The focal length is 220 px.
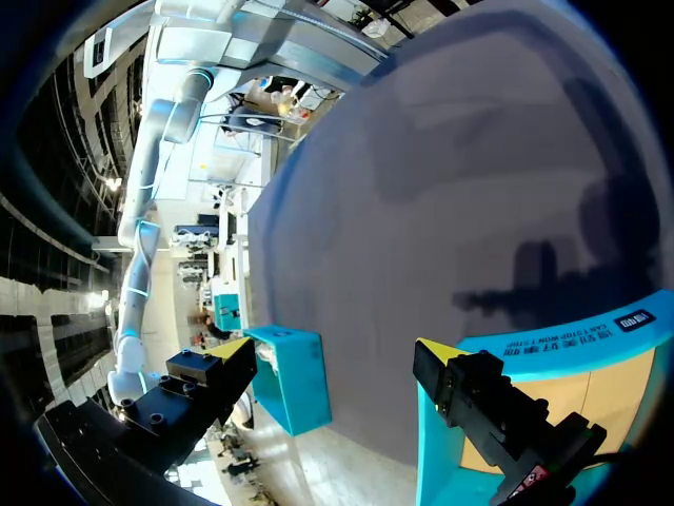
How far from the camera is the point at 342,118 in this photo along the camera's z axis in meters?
0.53

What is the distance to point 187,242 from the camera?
3.67 metres

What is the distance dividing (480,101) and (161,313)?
333.14 inches

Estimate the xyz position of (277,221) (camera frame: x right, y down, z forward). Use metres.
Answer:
(-0.227, -0.143, 0.851)

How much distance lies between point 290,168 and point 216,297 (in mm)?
1294

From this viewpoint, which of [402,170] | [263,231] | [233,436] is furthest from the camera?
[233,436]

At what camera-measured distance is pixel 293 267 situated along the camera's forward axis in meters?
0.73

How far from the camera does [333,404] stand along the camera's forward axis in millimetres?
549

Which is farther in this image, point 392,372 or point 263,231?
point 263,231

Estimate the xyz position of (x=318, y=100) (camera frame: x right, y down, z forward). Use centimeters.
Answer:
(-18.2, -173.1, 200.1)

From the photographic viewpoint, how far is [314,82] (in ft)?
2.52

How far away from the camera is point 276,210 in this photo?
0.87m

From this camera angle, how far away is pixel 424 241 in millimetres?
353

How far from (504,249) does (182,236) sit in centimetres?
449.1

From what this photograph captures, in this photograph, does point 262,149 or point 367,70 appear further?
point 262,149

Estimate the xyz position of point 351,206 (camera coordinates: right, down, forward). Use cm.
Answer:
(3.7, -12.0, 50.3)

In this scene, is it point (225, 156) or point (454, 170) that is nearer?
point (454, 170)

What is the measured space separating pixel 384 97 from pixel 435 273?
0.40 m

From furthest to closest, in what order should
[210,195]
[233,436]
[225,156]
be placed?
[233,436] > [210,195] > [225,156]

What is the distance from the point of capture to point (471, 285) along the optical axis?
285 mm

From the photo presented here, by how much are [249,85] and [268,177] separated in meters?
1.45

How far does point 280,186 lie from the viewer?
2.758 feet

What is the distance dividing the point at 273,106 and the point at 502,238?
3.44m
